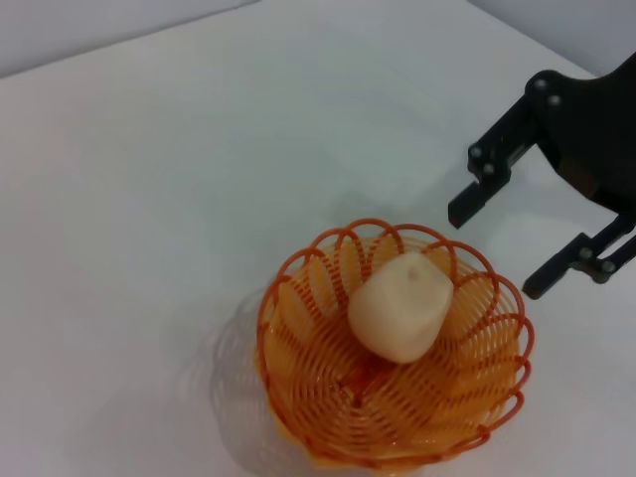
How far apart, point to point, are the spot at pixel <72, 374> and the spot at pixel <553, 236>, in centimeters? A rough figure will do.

39 centimeters.

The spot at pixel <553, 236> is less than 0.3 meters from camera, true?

No.

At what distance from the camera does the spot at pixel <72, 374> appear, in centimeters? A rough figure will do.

29 centimeters.

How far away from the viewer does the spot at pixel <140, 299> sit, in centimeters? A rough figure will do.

33 centimeters.

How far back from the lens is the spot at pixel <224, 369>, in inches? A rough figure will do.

13 inches.

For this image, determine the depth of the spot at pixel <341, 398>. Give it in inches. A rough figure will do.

12 inches.

